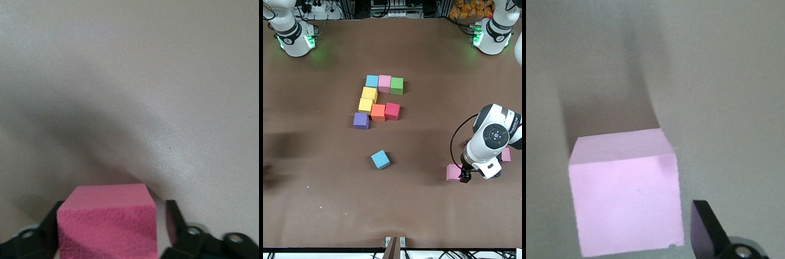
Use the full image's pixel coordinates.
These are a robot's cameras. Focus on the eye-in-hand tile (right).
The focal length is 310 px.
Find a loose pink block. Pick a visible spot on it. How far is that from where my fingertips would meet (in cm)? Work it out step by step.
Where the fingertips would meet: at (600, 215), depth ≈ 16.4 cm
Loose pink block: at (626, 191), depth ≈ 17.9 cm
Ahead = object depth - fingertip depth = 17.9 - 16.4 = 1.5 cm
Right of the fingertips ≈ 1.4 cm
Down from the fingertips ≈ -0.8 cm
Distance = √(ahead² + right² + down²) = √(1.5² + 1.4² + (-0.8)²) = 2.2 cm
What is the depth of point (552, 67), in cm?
22.6
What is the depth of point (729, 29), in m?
0.228
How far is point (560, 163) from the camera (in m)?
0.237
